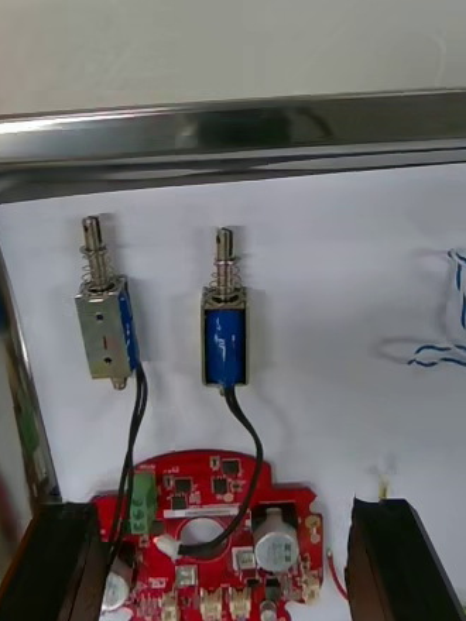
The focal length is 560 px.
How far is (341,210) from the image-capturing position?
17.3 cm

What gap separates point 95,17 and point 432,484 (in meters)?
0.203

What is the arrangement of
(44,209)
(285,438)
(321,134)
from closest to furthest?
1. (321,134)
2. (44,209)
3. (285,438)

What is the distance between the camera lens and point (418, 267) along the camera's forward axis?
0.598ft

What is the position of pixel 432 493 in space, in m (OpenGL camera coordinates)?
(0.078, -0.071, -0.223)

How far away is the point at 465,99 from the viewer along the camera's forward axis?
0.434 feet

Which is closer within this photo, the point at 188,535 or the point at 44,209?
the point at 44,209

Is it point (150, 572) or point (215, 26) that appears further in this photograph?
point (150, 572)

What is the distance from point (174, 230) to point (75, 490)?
4.35 inches

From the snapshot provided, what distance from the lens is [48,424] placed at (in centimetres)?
20.4

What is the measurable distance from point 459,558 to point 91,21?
0.244m

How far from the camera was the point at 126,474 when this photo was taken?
21.2cm

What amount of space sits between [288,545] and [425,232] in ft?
0.386

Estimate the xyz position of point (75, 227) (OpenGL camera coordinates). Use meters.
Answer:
(-0.049, 0.026, -0.172)

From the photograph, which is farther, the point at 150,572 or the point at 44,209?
the point at 150,572

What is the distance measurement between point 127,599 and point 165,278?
11.7 centimetres

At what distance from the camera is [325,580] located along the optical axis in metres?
0.241

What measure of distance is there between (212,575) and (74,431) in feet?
0.259

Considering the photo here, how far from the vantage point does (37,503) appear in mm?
212

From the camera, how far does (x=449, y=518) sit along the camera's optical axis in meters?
0.229

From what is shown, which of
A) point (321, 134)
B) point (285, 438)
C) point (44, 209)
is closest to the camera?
point (321, 134)

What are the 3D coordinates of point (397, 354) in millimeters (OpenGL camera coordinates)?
(57, -15, -196)

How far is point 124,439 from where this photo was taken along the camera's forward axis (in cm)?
20.7
